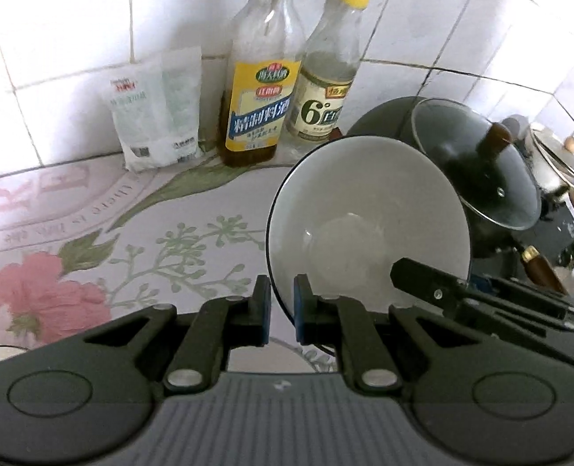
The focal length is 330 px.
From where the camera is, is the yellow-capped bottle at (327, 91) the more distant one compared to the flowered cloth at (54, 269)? yep
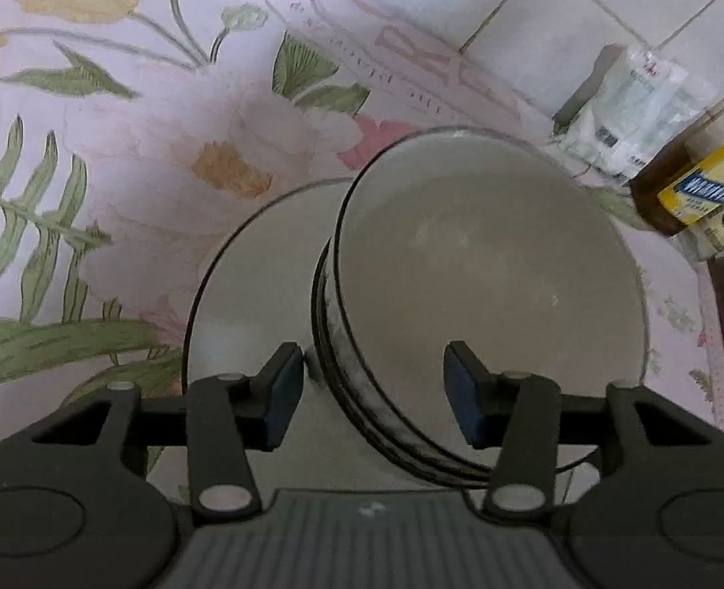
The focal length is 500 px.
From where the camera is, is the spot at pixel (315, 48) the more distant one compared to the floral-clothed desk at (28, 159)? yep
